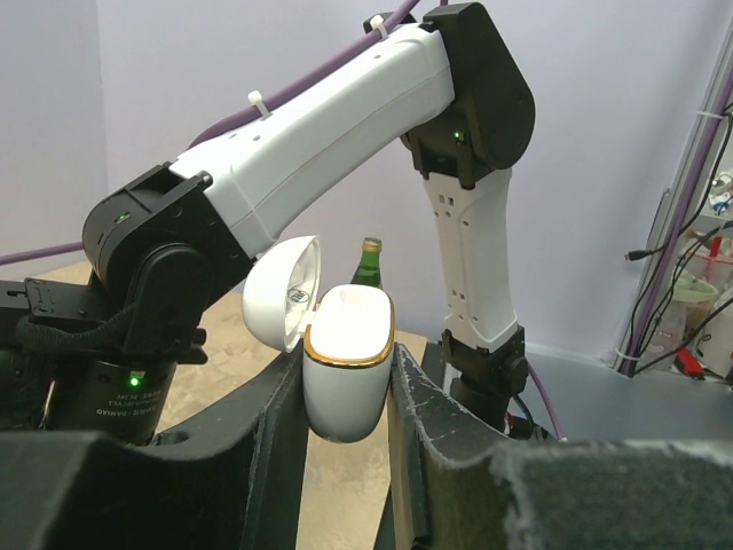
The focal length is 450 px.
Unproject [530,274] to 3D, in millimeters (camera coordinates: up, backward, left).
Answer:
(7, -755, -266)

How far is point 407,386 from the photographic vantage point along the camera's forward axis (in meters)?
0.10

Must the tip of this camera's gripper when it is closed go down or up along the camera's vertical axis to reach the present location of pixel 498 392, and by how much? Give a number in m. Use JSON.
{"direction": "down", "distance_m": 0.102}

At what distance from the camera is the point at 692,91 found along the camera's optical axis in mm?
633

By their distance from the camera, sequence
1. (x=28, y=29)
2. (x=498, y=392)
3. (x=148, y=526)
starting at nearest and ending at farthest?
(x=148, y=526) → (x=498, y=392) → (x=28, y=29)

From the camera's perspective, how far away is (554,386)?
0.68 metres

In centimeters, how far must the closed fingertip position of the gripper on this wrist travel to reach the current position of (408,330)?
70.7

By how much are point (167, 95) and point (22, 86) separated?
21.6 cm

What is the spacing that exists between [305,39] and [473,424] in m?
0.80

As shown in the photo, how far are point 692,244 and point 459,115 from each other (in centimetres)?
57.4

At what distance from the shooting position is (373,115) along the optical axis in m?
0.28

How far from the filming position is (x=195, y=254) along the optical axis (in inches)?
8.27

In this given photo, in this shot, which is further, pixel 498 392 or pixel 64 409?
pixel 498 392

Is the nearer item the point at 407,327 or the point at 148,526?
the point at 148,526

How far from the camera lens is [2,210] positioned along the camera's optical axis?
0.71 meters

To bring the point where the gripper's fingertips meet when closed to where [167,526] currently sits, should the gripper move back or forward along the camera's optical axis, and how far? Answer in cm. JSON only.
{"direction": "back", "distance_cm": 10.2}

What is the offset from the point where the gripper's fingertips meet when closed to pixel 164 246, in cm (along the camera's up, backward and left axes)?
(3.9, -6.1, 9.0)

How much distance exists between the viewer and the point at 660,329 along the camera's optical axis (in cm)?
73.7

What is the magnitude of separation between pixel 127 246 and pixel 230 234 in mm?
48

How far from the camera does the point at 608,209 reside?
0.71 meters

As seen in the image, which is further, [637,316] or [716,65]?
[637,316]

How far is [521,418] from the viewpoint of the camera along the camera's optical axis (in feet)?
1.91

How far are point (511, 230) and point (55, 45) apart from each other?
2.714 feet

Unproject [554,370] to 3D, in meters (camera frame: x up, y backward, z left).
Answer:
(-0.150, -0.723, -0.294)

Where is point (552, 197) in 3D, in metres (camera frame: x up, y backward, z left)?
(0.131, -0.721, -0.290)

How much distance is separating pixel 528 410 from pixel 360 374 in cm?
55.3

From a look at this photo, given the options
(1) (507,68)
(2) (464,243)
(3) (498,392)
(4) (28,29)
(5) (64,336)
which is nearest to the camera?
(5) (64,336)
